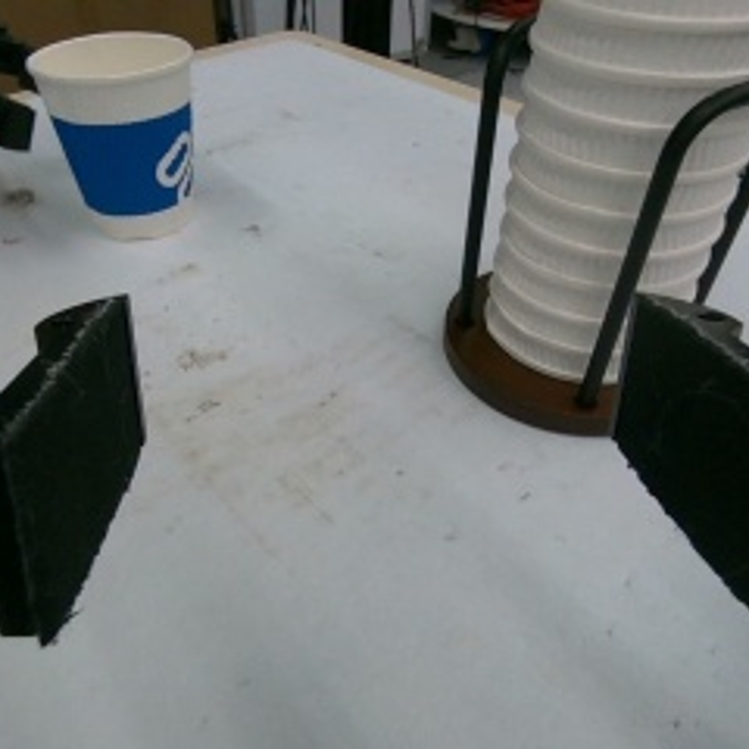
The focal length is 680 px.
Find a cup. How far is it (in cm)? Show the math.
Position in the image: (138, 145)
Opposite edges: (60, 135), (191, 135)
Apparent size = 191 − 60 = 131 px
Physical size ≈ 6.5 cm
Depth = focal length × physical size ÷ apparent size = 680 × 6.5 ÷ 131 = 33.7 cm
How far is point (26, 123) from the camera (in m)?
0.34
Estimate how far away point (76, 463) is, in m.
0.09
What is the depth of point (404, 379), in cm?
28.7
